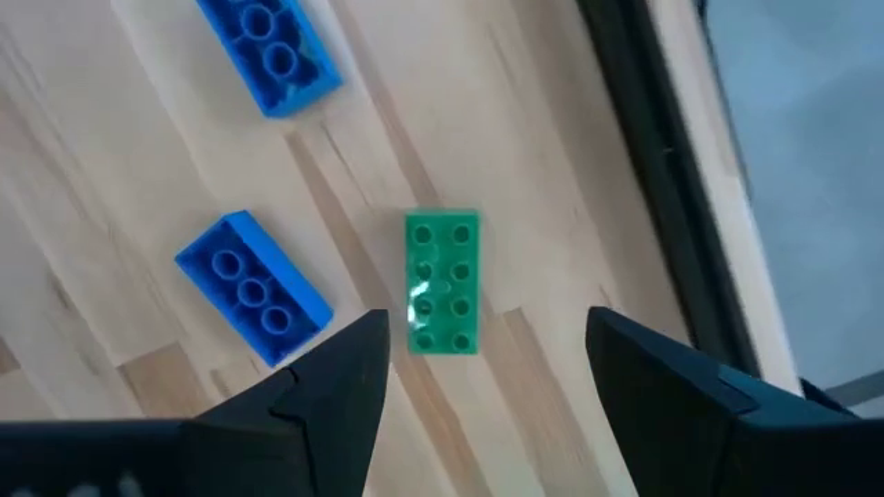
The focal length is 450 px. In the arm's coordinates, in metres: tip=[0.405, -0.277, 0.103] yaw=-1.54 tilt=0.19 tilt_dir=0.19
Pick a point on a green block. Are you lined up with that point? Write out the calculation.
Green block: at (444, 274)
Spot straight below the gripper: (481, 260)
Error right in the image ≈ -0.016 m
Error up in the image ≈ -0.006 m
Image right, in the arm's axes = (cos(yaw), sin(yaw)) = (cos(-1.54), sin(-1.54)) = (0.031, -1.000)
Image up, in the arm's axes = (-sin(yaw), cos(yaw)) = (1.000, 0.031)
Move = error right × image right + error up × image up = -0.016 × (0.031, -1.000) + (-0.006) × (1.000, 0.031) = (-0.006, 0.016) m
New position = tip + move = (0.405, -0.277) + (-0.006, 0.016) = (0.399, -0.261) m
Distance to move = √((-0.006)² + 0.016²) = 0.017 m
Lined up (within 0.02 m)? 0.017 < 0.02, so yes
